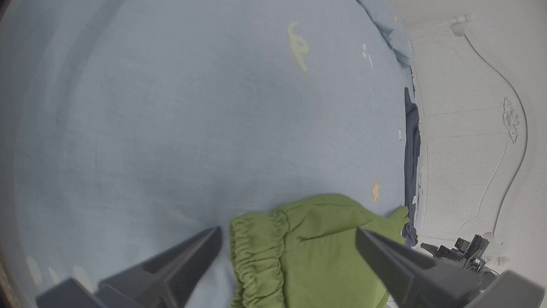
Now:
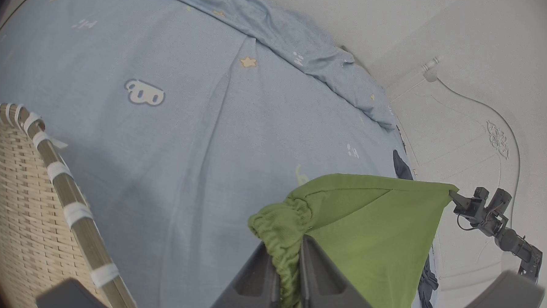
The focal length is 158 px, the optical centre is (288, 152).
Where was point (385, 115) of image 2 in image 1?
[404, 46]
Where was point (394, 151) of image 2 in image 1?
[406, 88]
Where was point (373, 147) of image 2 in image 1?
[387, 69]
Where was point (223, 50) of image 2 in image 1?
out of view
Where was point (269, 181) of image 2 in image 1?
[238, 21]
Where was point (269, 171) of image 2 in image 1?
[240, 10]
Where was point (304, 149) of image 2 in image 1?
[304, 13]
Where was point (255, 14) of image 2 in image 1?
out of view
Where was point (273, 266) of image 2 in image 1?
on the gripper
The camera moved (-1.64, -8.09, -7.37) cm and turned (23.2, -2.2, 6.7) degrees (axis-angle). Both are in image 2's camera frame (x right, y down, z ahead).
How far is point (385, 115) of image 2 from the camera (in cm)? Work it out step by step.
Match in image 1: (404, 46)
Lens distortion: too large to triangulate
Depth by eye ≈ 64.6 cm
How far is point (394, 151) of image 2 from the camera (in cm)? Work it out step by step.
Match in image 1: (406, 88)
Lens distortion: too large to triangulate
Depth by eye ≈ 64.6 cm
